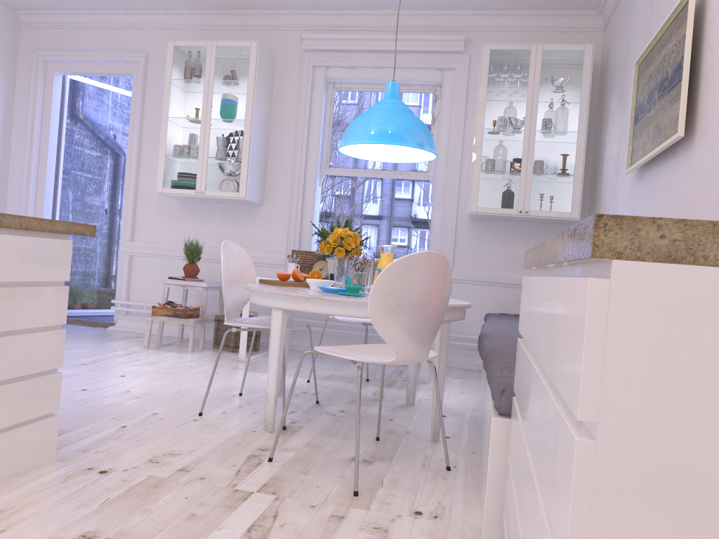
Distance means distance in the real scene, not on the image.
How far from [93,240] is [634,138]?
533cm

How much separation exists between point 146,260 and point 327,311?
3.59m

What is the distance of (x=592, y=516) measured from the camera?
0.63 m

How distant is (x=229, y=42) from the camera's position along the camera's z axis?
5.15 m

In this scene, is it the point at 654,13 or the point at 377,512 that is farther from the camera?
the point at 654,13

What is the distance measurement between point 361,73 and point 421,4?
742 millimetres

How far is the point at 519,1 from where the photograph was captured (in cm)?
487

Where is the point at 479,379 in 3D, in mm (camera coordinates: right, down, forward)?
(893, 815, 4617)

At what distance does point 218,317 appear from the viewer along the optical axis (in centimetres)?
508

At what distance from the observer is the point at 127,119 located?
673 cm

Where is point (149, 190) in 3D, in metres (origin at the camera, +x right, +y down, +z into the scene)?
(-1.93, -0.72, 5.71)

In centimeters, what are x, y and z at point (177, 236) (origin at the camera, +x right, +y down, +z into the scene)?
(-165, -30, 566)

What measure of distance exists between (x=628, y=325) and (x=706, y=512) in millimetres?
195

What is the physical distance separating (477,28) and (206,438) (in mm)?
4048

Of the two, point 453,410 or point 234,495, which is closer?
point 234,495

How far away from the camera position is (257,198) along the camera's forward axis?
5351 mm

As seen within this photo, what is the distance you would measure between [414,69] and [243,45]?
144cm

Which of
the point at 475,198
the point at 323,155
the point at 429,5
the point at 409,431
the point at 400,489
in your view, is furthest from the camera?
the point at 323,155

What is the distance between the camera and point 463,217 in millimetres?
5165

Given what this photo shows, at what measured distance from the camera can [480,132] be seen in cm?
476

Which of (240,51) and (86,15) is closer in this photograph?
(240,51)

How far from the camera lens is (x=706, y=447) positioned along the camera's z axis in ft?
2.00

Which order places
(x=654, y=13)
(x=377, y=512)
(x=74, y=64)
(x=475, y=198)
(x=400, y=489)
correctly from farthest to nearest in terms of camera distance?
1. (x=74, y=64)
2. (x=475, y=198)
3. (x=654, y=13)
4. (x=400, y=489)
5. (x=377, y=512)
